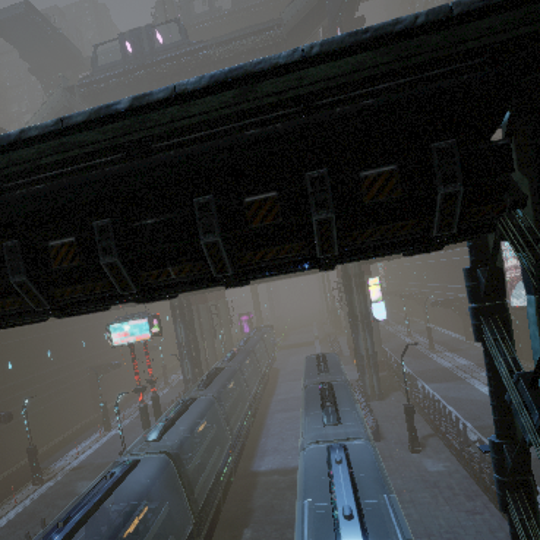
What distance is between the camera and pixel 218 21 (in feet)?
194

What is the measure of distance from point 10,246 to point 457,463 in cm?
2325

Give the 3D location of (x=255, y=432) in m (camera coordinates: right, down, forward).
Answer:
(-1.27, 12.58, 35.13)

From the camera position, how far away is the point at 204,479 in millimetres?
18726

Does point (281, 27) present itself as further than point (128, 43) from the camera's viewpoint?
No

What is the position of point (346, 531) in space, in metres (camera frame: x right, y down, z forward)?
(1.38, 4.89, 8.54)

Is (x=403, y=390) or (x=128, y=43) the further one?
(x=128, y=43)

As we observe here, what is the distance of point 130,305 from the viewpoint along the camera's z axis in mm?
37117

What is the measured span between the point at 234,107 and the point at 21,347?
35.9 metres

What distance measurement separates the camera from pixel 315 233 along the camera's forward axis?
18.8 feet

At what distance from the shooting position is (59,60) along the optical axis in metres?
56.6

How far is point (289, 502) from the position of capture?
23007 millimetres

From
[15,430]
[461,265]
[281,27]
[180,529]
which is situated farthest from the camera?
[461,265]

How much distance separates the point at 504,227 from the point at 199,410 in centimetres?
1969

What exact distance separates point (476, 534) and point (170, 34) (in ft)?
197

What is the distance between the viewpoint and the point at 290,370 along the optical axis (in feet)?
190

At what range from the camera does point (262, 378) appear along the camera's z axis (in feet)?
138

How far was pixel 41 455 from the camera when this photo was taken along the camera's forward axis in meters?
32.5

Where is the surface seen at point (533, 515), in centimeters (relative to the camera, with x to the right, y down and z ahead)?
(439, 421, 831)

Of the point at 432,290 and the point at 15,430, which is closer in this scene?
the point at 15,430

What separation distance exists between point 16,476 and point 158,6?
53839 millimetres

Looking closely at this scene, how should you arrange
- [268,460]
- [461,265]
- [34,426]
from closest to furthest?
[268,460] < [34,426] < [461,265]

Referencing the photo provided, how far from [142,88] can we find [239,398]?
1142 inches
